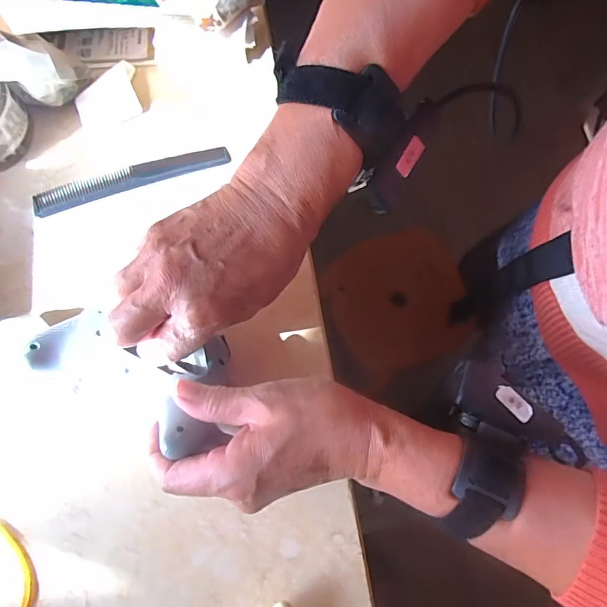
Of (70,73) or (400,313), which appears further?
(400,313)

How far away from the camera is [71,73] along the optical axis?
1.328ft

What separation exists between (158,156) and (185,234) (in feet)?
0.64

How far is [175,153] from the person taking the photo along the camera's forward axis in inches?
16.22

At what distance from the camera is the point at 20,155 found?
405mm

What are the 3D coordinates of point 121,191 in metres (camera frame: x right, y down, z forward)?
(-0.157, -0.097, 0.395)

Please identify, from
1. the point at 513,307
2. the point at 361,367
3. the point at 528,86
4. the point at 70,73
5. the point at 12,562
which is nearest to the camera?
the point at 12,562

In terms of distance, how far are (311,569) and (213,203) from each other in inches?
9.89

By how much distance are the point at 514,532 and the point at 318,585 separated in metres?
0.14

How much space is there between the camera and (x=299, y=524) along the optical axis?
321 mm

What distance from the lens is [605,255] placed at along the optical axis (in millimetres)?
269

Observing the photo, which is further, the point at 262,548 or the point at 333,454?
the point at 262,548

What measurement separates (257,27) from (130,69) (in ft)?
0.41

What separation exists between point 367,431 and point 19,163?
37.4 cm

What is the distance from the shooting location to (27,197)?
39.8 centimetres

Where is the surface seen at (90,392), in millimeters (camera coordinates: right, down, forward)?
(-159, 66, 342)

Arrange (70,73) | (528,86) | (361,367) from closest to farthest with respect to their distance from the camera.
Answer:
(70,73) → (361,367) → (528,86)

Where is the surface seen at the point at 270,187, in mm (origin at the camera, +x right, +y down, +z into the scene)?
(-19, -65, 257)

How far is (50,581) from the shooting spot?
310mm

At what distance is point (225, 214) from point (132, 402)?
0.17 metres

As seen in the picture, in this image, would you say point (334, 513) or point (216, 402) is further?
point (334, 513)

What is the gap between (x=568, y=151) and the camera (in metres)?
1.60

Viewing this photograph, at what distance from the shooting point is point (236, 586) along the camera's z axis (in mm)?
310
